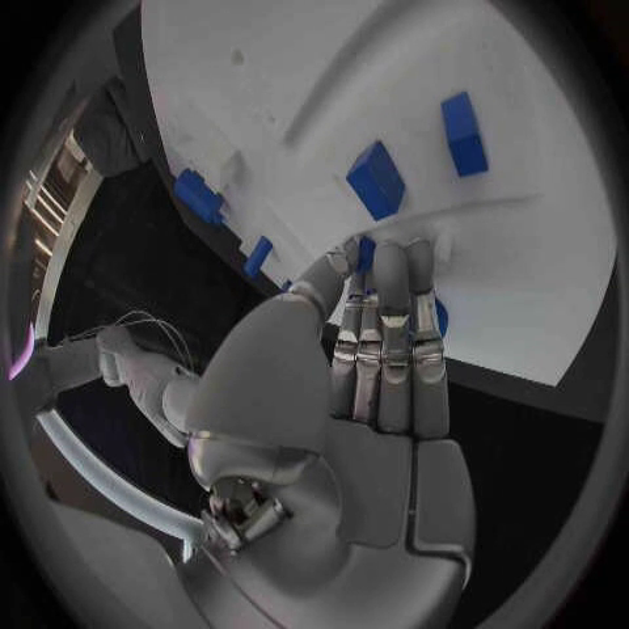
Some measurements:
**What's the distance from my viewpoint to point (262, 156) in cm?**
Depth: 10 centimetres.

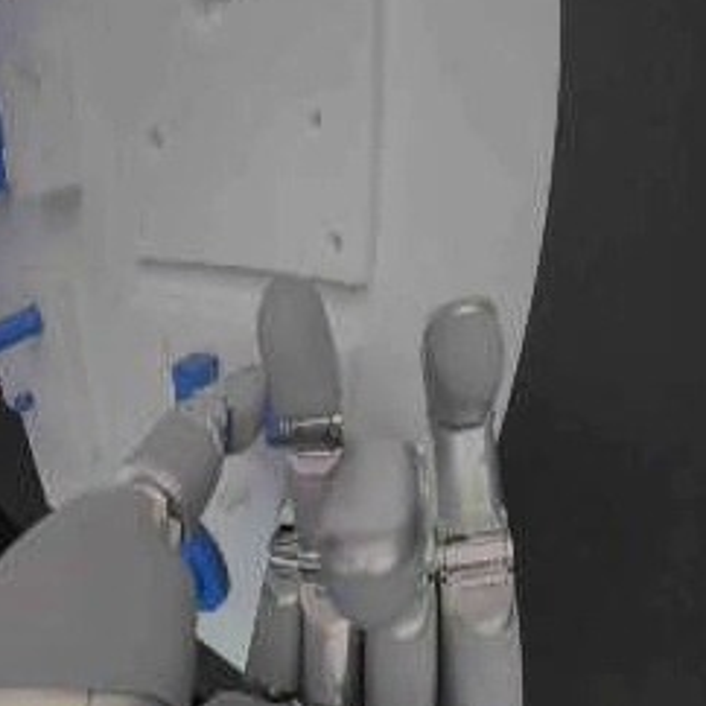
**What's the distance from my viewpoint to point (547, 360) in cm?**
Depth: 12 centimetres.

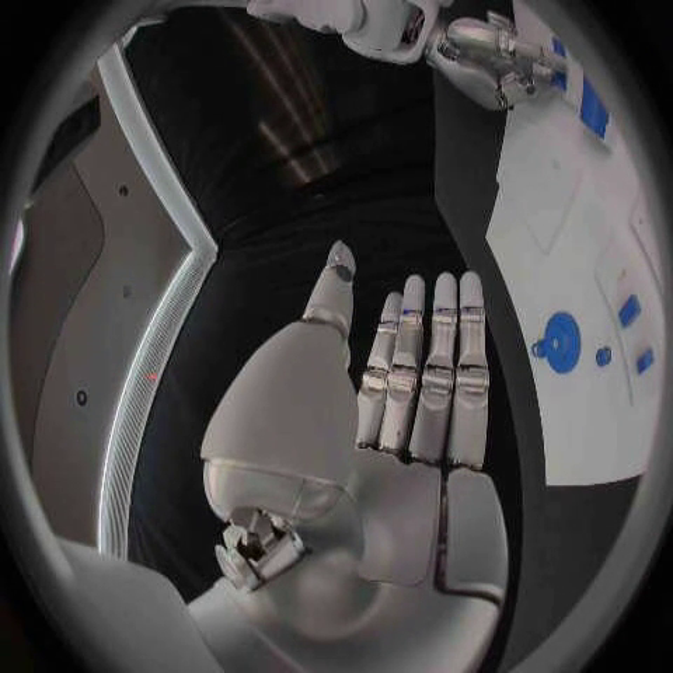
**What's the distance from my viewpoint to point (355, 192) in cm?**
Depth: 112 centimetres.

